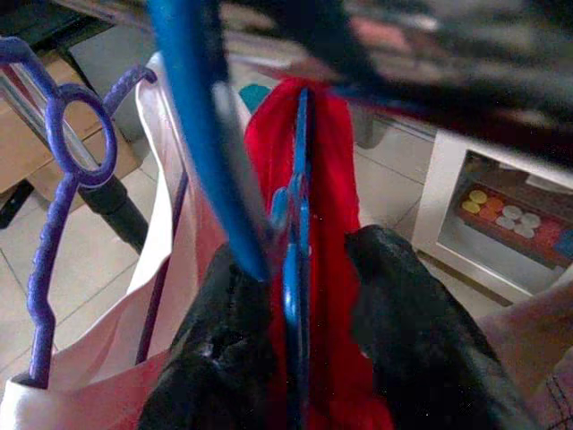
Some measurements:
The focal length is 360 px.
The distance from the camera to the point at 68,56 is 0.977 m.
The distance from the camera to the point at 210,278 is 0.073 m.
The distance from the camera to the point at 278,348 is 0.077 m.
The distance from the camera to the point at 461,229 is 0.855 m.
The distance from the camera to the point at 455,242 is 0.842 m.
